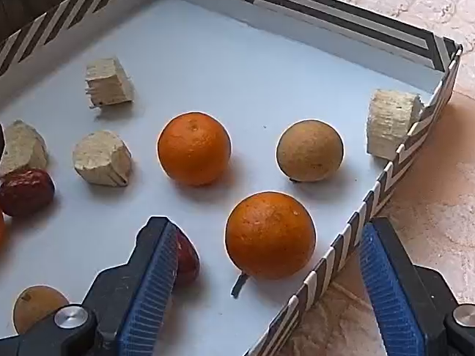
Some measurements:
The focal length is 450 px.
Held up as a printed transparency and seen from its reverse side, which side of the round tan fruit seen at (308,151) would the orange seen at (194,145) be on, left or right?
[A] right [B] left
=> [A] right
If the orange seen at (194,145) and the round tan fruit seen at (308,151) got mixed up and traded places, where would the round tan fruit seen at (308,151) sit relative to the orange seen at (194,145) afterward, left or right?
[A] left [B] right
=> [A] left
